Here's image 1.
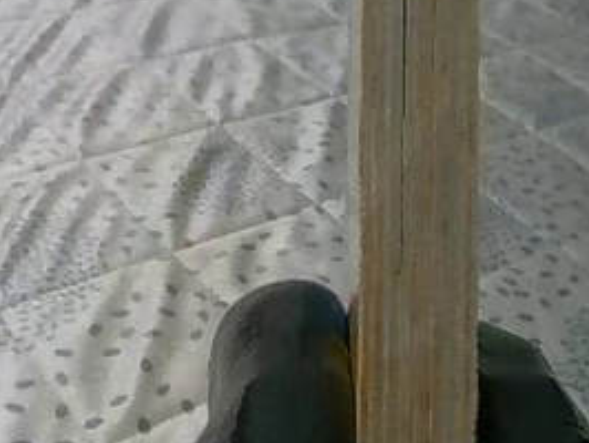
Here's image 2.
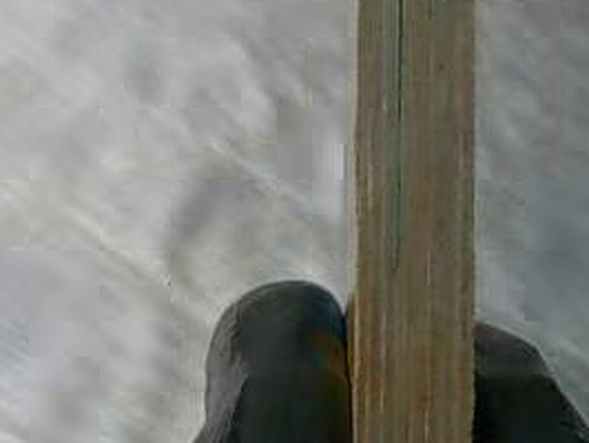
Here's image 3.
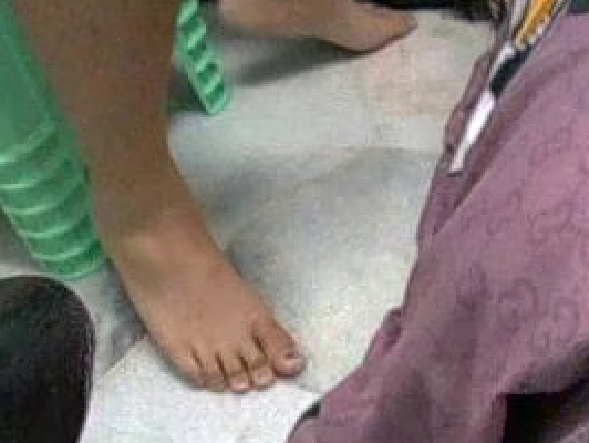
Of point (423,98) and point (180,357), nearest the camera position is point (180,357).
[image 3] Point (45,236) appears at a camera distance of 862 mm.
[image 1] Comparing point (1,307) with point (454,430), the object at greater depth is point (1,307).
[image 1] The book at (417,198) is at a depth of 66 mm.
